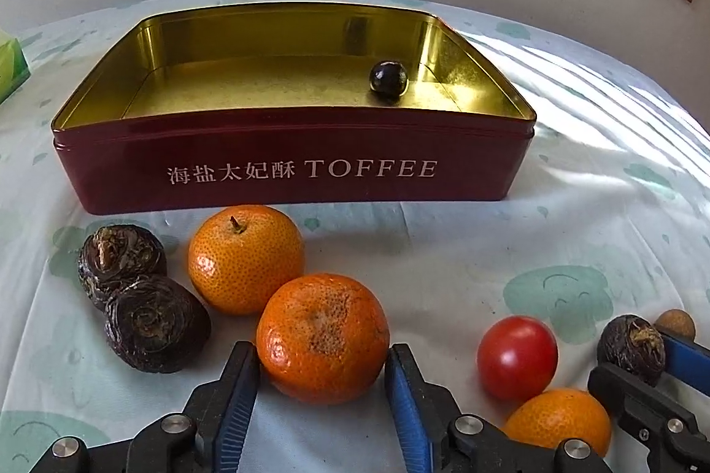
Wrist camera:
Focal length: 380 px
### The large orange mandarin at (323,332) from the red tomato at (517,352), distance? Measure in cm.
In the real scene, the large orange mandarin at (323,332) and the red tomato at (517,352) are separated by 6.4 centimeters, point to point.

### the large orange mandarin at (323,332) how wide
Measure in cm.
The large orange mandarin at (323,332) is roughly 3.9 centimeters across.

### At what distance from the camera does the red tomato appear? Measure in cm.
Looking through the camera, the red tomato is about 10.7 centimeters away.

